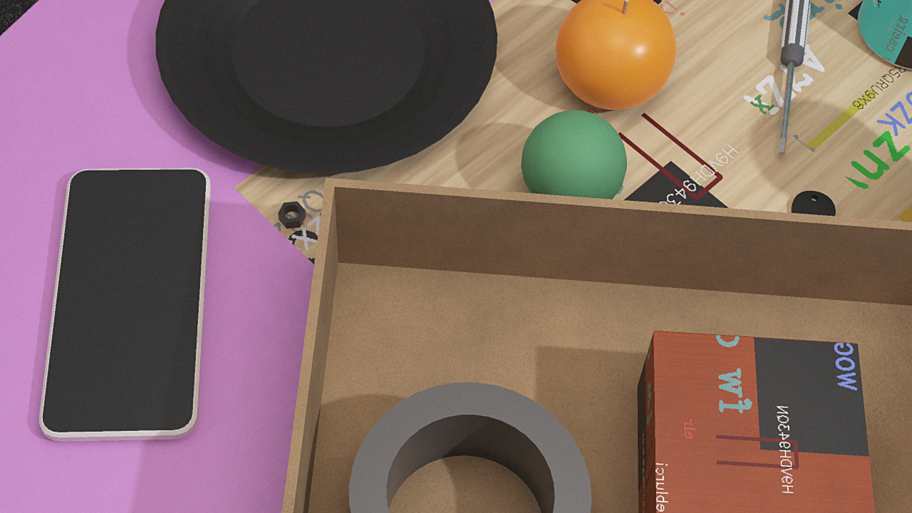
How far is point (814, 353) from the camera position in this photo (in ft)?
2.173

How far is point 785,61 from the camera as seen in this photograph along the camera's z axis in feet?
2.711

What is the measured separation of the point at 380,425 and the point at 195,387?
0.358 feet

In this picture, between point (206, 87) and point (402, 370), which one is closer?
point (402, 370)

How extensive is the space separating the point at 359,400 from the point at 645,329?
15.4 cm

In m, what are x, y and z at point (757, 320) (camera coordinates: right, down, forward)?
(0.159, 0.034, 0.740)

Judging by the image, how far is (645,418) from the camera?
678mm

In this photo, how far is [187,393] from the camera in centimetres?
69.8

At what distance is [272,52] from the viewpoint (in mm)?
817

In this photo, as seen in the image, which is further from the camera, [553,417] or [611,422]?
[611,422]

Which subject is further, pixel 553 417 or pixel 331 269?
pixel 331 269

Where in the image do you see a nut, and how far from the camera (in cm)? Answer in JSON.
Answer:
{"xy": [291, 208], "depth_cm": 76.3}

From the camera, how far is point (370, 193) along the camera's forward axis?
68.8cm

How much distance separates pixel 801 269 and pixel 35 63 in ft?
1.462

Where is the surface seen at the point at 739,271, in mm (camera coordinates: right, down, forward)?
(147, 8, 730)

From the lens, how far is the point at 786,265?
2.370 ft

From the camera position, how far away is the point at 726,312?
0.742 metres

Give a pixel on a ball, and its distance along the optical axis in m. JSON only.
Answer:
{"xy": [574, 157], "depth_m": 0.728}

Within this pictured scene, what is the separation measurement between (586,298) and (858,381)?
151mm
